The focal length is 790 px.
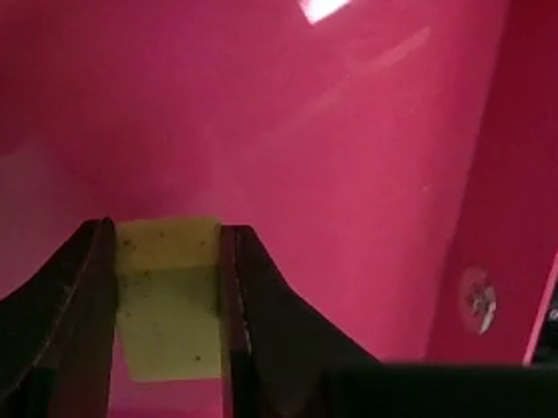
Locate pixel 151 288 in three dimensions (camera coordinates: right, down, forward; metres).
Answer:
(-0.022, 0.013, 0.134)

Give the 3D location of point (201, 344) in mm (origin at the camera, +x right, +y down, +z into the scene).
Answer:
(-14, 24, 141)

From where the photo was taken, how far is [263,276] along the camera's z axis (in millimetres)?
113

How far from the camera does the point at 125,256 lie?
13.4cm

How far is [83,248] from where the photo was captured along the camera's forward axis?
12.4 centimetres

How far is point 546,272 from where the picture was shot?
152 millimetres

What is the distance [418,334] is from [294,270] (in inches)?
1.45

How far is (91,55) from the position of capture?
15.4cm

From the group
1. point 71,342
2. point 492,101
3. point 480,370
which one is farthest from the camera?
point 492,101

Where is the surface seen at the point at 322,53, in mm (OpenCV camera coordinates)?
(9, -32, 160)

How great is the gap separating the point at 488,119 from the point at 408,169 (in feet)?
0.067

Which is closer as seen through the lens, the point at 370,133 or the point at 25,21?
the point at 25,21

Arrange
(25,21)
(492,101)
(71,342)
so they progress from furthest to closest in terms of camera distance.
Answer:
(492,101) → (25,21) → (71,342)

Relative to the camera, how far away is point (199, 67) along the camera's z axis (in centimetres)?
15.8

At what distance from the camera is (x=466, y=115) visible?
174 millimetres

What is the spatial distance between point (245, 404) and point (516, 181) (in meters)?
0.110

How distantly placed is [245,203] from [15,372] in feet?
0.337

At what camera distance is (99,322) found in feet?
0.374

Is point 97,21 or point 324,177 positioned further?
point 324,177

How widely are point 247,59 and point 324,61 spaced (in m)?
0.016

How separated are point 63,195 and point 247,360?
9.9 cm

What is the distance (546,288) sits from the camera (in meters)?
0.153

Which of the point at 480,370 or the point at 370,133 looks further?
the point at 370,133
